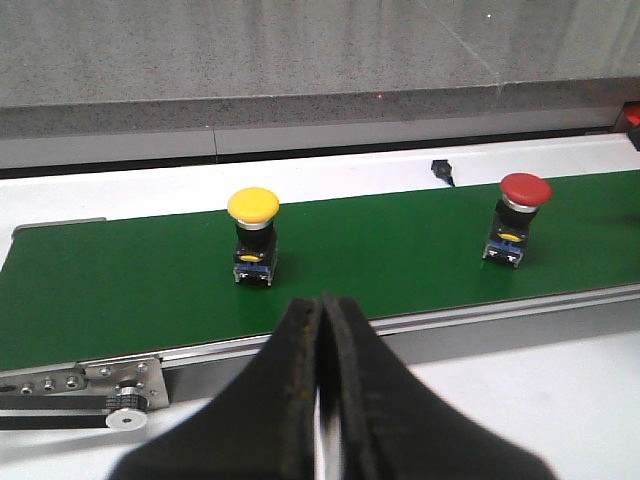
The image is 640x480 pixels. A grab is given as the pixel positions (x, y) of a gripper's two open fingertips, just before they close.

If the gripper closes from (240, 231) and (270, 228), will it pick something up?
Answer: No

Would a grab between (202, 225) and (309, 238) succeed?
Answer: Yes

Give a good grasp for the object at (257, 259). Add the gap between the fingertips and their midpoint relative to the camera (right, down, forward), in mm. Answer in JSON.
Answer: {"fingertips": [[217, 234], [293, 228]], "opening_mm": 58, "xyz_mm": [-50, 10, 376]}

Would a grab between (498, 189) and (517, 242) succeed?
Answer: Yes

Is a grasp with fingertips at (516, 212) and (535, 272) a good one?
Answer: No

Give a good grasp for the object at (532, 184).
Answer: [[478, 203], [553, 226]]

